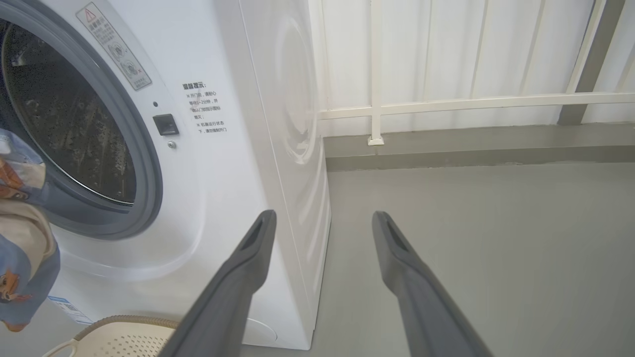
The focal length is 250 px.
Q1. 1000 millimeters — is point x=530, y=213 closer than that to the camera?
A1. yes

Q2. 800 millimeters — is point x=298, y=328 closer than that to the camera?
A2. yes

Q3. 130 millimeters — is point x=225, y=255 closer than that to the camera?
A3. no

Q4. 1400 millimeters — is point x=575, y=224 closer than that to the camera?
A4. yes

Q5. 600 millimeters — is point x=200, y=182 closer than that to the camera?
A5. yes

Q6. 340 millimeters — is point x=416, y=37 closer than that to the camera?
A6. no

